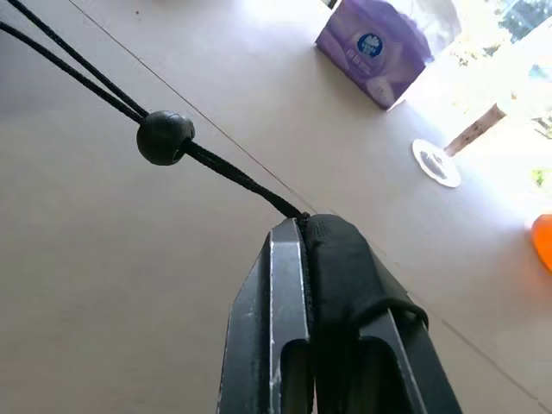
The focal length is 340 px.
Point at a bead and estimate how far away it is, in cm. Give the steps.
Pixel: (166, 137)
Edge pixels: (140, 126), (183, 147)
Apparent span = sqrt((183 - 140)^2 + (147 - 126)^2) = 48 px
Physical span ≈ 1.4 cm
Depth = focal length * physical span / apparent span = 340 * 1.4 / 48 = 9.9 cm
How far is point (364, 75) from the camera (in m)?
0.355
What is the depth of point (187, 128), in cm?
10.9
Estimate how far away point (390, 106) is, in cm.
36.2
